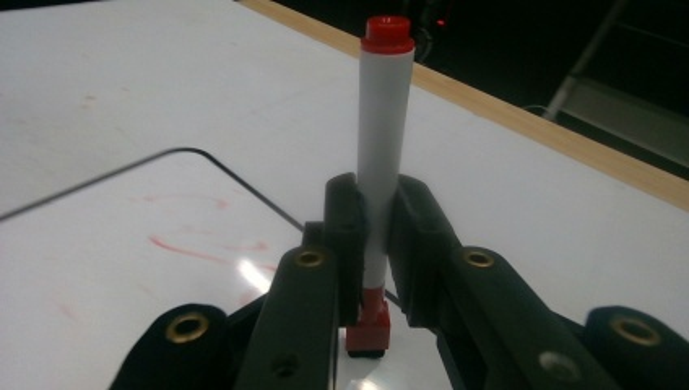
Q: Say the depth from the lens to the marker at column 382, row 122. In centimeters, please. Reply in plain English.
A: The distance between the lens and the marker at column 382, row 122 is 8.0 cm.
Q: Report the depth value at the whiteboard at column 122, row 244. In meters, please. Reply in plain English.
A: Relative to the camera, the whiteboard at column 122, row 244 sits at a depth of 0.162 m.
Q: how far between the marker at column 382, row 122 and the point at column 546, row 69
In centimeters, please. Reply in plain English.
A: In the real scene, the marker at column 382, row 122 and the point at column 546, row 69 are separated by 158.6 cm, point to point.
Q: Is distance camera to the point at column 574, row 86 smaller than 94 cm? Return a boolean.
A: false
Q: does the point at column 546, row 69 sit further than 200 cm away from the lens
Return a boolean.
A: false
